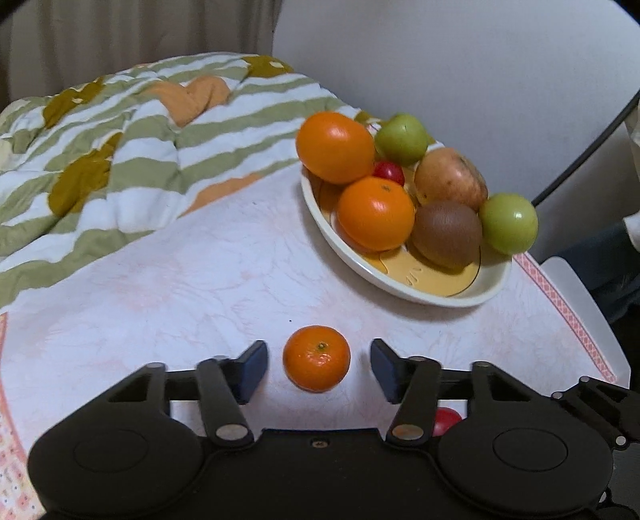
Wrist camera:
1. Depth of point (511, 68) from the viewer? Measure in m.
0.476
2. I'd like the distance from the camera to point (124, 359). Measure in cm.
14.6
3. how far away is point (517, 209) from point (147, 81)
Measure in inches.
35.6
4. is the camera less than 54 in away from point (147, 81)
Yes
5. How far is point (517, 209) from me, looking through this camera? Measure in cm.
19.8
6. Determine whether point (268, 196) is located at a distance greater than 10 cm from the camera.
Yes
